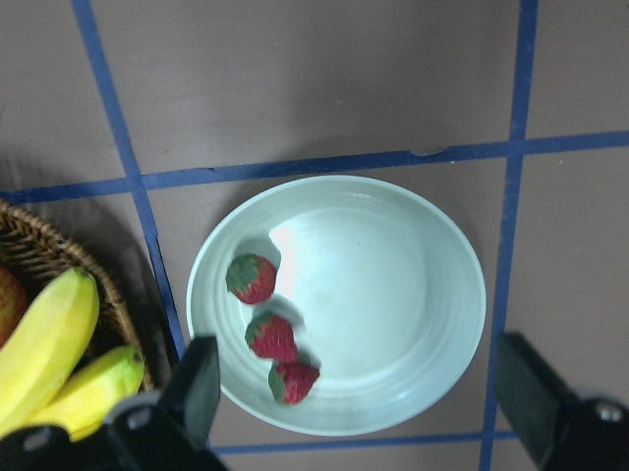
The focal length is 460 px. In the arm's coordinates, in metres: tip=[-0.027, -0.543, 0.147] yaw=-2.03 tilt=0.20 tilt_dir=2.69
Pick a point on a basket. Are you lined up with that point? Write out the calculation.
Basket: pixel (35, 250)
Going straight down, the gripper lands at: (344, 208)
Error right in the picture ≈ -0.206 m
Error up in the picture ≈ -0.028 m
Picture right, in the arm's axes = (cos(yaw), sin(yaw)) = (cos(-2.03), sin(-2.03)) = (-0.443, -0.896)
Picture up, in the arm's axes = (-sin(yaw), cos(yaw)) = (0.896, -0.443)
Move = error right × picture right + error up × picture up = -0.206 × (-0.443, -0.896) + (-0.028) × (0.896, -0.443) = (0.066, 0.197) m
Target = tip + move = (-0.027, -0.543) + (0.066, 0.197) = (0.039, -0.346) m
Length of the move = √(0.066² + 0.197²) = 0.208 m
Lined up (within 0.02 m)? 0.208 ≥ 0.02, so no
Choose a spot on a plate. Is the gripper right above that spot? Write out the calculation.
Plate: pixel (380, 284)
Going straight down, the gripper lands at: (344, 208)
Error right in the picture ≈ 0.024 m
Error up in the picture ≈ -0.058 m
Picture right, in the arm's axes = (cos(yaw), sin(yaw)) = (cos(-2.03), sin(-2.03)) = (-0.443, -0.896)
Picture up, in the arm's axes = (-sin(yaw), cos(yaw)) = (0.896, -0.443)
Move = error right × picture right + error up × picture up = 0.024 × (-0.443, -0.896) + (-0.058) × (0.896, -0.443) = (-0.063, 0.004) m
Target = tip + move = (-0.027, -0.543) + (-0.063, 0.004) = (-0.090, -0.539) m
Length of the move = √((-0.063)² + 0.004²) = 0.063 m
Lined up (within 0.02 m)? 0.063 ≥ 0.02, so no
